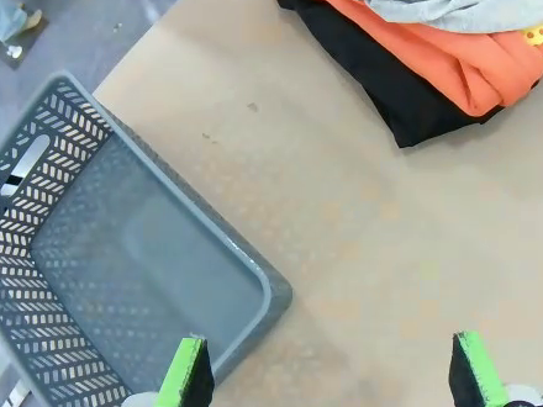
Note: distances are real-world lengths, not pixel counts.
measured distance the spot at column 404, row 263 to the spot at column 256, row 199: 15.7 cm
the spot at column 112, row 32/the spot at column 180, row 324 closer to camera: the spot at column 180, row 324
which nearer the spot at column 211, row 267 vs the spot at column 486, row 370: the spot at column 486, row 370
real distance the spot at column 180, row 324 to the spot at column 486, row 370: 37.2 cm
the spot at column 404, row 263 z distance from camera: 39.5 cm
depth of the spot at column 256, row 199: 44.3 cm
the spot at column 279, row 111 distance from viewpoint: 45.5 cm
distance between the spot at column 211, row 267 and the spot at column 112, row 32: 160.4 cm
